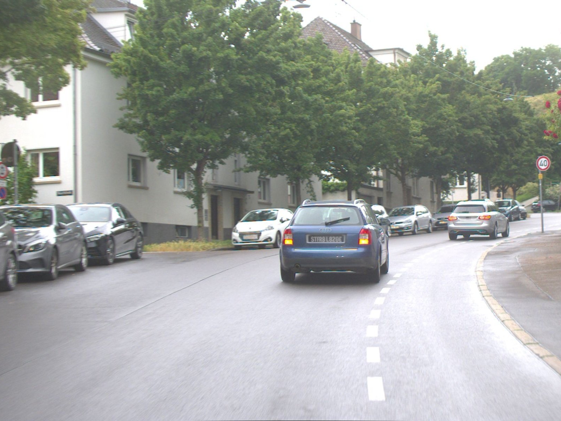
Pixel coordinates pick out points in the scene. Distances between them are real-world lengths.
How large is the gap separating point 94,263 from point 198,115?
18.0 metres

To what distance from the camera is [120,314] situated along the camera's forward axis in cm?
1506

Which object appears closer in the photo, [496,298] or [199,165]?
[496,298]

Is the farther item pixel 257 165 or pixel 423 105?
pixel 423 105

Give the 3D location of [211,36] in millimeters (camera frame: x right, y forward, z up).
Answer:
(-2383, 41808, 6008)

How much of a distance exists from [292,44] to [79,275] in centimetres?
2303

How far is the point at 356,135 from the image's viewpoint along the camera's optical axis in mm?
57114

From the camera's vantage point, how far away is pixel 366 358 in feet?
35.9

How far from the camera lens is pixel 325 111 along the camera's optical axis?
51.5 meters

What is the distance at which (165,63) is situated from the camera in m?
41.7

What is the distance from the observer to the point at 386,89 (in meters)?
58.6

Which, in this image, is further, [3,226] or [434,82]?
[434,82]

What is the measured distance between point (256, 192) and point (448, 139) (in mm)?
16994

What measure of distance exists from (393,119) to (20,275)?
4150cm

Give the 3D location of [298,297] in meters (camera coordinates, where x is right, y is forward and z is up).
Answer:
(0.26, 17.55, -1.26)

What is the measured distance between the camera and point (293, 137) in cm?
5118

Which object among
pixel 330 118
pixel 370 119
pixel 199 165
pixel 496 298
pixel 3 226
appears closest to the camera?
pixel 496 298

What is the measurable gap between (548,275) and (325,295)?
554cm

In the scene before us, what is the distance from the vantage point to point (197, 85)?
41828 millimetres

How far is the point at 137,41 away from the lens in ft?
141

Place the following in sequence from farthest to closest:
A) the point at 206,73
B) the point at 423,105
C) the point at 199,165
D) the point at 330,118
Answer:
the point at 423,105 > the point at 330,118 > the point at 199,165 > the point at 206,73

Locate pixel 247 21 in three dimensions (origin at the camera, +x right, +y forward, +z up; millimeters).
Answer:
(-1208, 43237, 6768)

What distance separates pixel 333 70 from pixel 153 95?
13.2 meters
